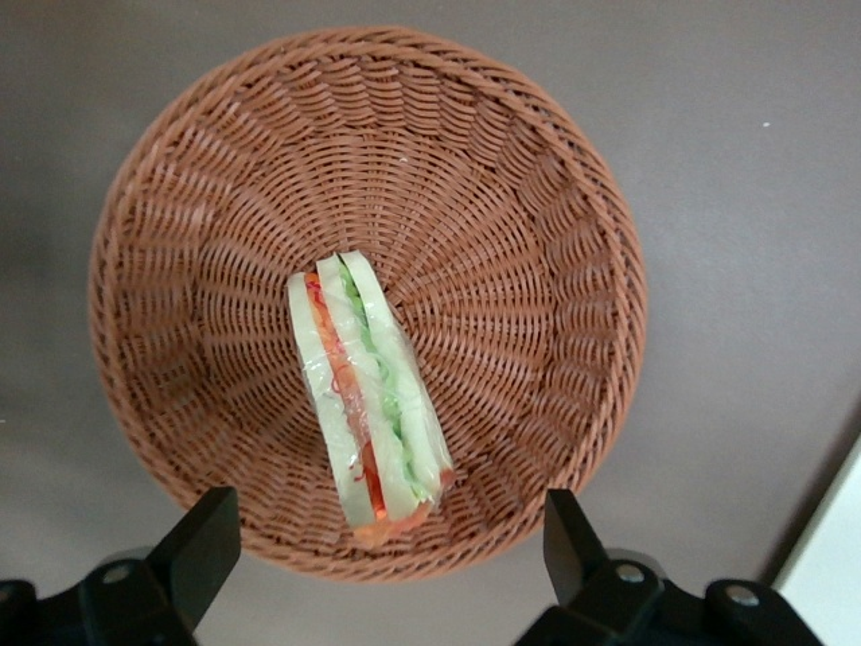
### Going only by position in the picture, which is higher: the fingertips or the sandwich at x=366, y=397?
the sandwich at x=366, y=397

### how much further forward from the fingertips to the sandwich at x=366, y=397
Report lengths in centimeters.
8

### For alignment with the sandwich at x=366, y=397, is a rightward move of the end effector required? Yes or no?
no

